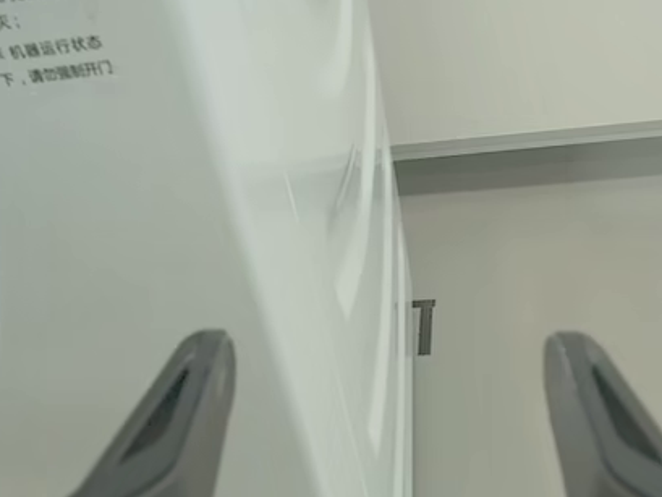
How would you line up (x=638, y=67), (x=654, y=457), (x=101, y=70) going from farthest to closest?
(x=638, y=67)
(x=101, y=70)
(x=654, y=457)

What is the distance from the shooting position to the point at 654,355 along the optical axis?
0.634 m

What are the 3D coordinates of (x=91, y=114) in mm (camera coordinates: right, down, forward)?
(-57, -31, 196)

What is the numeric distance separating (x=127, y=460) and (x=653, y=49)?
2.620 ft

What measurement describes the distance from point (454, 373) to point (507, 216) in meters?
0.256

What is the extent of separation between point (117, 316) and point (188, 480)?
0.503 ft

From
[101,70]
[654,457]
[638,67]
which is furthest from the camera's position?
[638,67]

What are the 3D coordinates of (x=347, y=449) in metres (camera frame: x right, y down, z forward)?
(0.006, 0.080, 0.310)

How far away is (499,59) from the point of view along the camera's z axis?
2.622ft

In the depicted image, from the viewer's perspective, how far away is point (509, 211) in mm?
869

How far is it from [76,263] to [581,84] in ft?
2.249

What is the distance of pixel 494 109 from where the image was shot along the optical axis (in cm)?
82.6

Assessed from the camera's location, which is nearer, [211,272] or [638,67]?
[211,272]

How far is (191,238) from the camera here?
21.4 cm

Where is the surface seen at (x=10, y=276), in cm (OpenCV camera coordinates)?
(-8.9, 0.8, 22.3)

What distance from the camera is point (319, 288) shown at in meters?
0.294

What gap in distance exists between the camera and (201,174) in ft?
0.668

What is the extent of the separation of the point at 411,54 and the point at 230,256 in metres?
0.628

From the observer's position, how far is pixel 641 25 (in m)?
0.770

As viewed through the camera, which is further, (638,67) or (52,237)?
(638,67)

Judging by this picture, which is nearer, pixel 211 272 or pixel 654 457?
pixel 654 457

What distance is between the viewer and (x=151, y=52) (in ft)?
0.618
